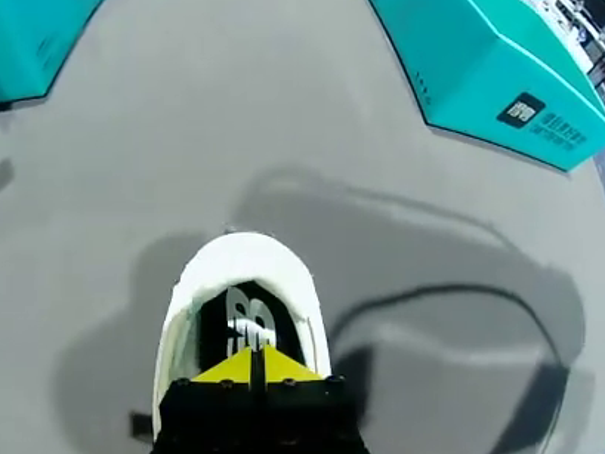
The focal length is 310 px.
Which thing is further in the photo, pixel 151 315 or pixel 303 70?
pixel 303 70

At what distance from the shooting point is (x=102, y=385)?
161 millimetres

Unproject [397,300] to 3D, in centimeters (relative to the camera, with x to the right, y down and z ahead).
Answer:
(7.7, 5.8, 23.9)

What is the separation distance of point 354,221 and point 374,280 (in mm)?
50

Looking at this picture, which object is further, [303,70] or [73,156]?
[303,70]

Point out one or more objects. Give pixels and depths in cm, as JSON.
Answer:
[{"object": "black insole", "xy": [249, 321], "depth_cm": 12.1}]

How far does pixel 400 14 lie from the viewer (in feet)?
1.098

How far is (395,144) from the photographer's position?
29.7cm

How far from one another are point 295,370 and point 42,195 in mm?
243

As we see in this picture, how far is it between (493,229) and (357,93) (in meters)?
0.206

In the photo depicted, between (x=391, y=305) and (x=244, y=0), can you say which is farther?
(x=244, y=0)

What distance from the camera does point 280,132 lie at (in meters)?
0.266

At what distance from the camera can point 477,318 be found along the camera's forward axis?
0.255 metres

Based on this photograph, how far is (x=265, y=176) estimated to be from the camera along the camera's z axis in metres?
0.247

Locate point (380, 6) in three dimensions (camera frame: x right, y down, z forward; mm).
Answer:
(129, -326, 375)

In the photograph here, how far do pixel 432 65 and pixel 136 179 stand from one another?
1.050ft

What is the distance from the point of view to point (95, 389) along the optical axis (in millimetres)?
158

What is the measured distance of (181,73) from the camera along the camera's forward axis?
0.265 meters
